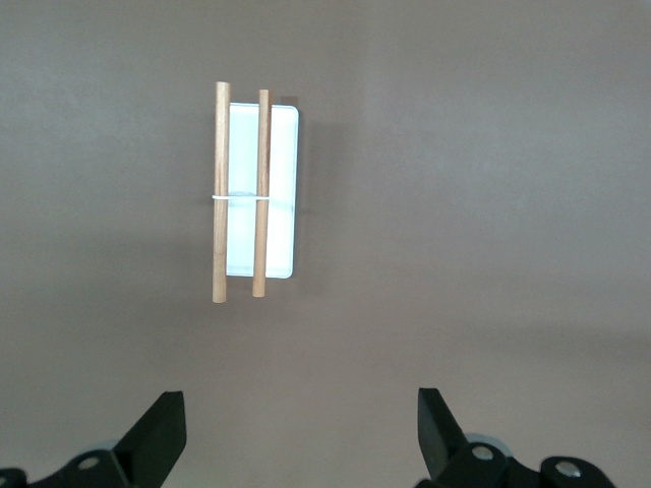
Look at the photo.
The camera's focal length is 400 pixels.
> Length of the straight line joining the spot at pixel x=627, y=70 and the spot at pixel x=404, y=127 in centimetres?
31.2 cm
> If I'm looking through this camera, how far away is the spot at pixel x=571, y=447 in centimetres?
62.4 cm
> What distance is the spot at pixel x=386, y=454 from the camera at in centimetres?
62.3 cm
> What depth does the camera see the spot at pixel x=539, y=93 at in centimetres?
53.7 cm
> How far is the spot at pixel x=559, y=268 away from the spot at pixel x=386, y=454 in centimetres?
39.2 cm
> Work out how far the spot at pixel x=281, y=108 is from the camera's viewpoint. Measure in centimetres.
53.0 cm
